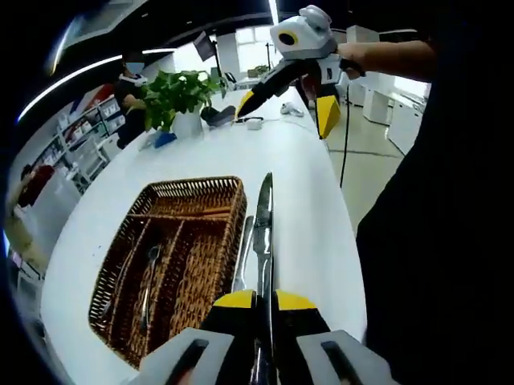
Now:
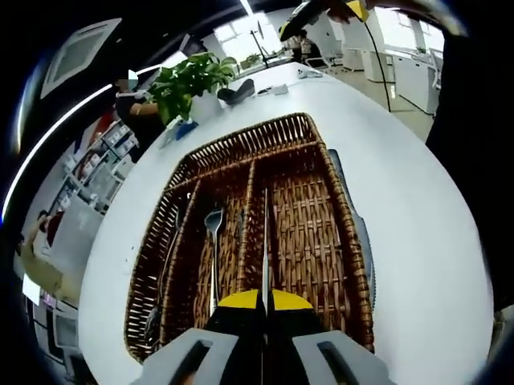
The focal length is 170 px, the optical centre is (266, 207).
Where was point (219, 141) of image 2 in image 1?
[174, 182]
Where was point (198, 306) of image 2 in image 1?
[137, 308]
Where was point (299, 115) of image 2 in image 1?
[234, 179]
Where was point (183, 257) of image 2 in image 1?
[131, 274]
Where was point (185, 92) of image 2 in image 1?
[170, 107]
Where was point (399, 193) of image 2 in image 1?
[288, 274]
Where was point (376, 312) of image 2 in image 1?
hidden
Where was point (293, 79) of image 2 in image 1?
[275, 113]
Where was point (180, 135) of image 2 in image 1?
[159, 143]
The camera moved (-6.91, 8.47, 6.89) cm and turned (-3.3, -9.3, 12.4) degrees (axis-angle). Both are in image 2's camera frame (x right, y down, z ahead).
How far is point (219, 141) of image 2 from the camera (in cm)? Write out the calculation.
Same point in image 1: (174, 182)
Lens distortion: too large to triangulate
Depth by eye ≈ 28.0 cm
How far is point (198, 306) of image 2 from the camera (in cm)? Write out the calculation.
Same point in image 1: (137, 308)
Lens distortion: too large to triangulate
Depth by eye ≈ 15.3 cm
